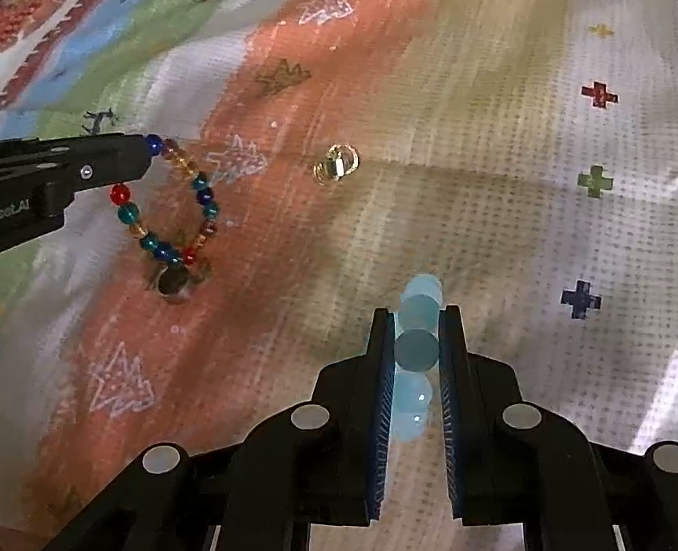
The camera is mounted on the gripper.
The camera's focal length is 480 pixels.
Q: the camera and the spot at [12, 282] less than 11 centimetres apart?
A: no
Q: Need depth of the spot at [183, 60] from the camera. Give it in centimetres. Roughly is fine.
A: 32 centimetres
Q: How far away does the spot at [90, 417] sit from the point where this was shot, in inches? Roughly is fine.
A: 8 inches
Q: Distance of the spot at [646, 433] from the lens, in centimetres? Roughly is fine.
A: 14 centimetres
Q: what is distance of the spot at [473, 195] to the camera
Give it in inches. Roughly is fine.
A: 8 inches
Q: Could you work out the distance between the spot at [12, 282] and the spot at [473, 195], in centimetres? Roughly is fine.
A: 29 centimetres
